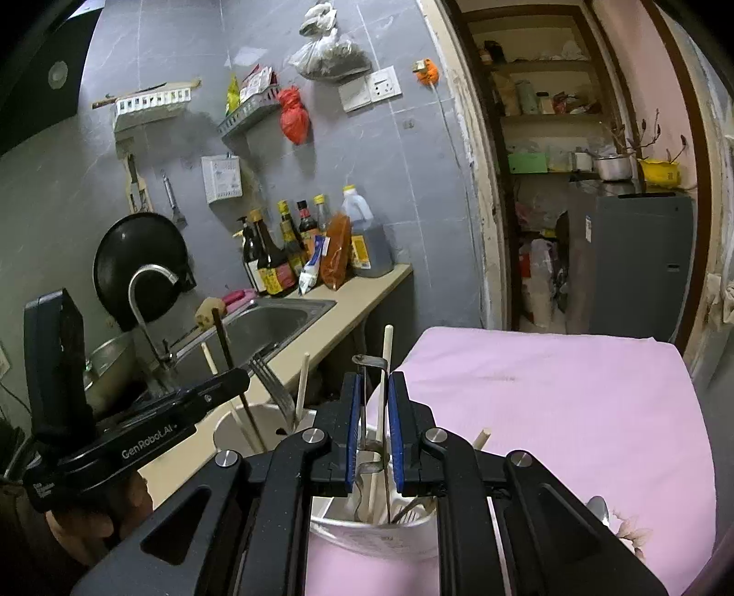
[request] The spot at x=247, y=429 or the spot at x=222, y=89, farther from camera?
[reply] spot at x=222, y=89
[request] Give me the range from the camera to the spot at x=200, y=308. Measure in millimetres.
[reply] 733
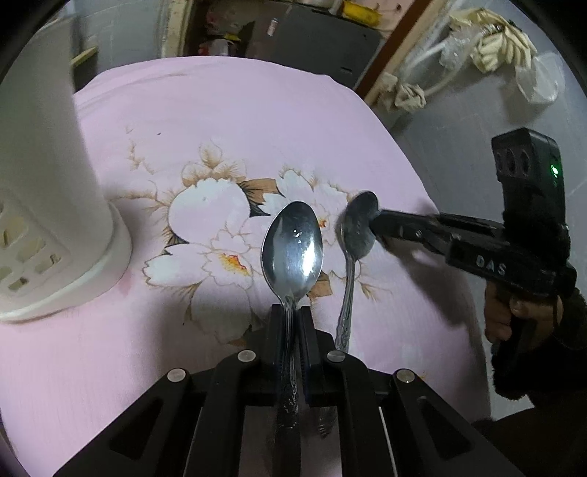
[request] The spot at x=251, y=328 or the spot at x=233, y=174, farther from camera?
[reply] spot at x=233, y=174
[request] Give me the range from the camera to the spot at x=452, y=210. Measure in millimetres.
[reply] 571
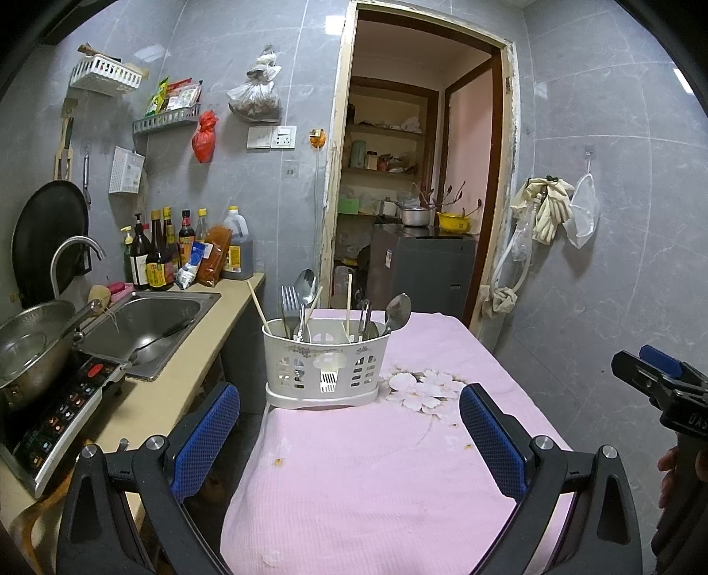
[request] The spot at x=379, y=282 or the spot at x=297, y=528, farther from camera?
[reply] spot at x=379, y=282
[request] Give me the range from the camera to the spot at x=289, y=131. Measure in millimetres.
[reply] 774
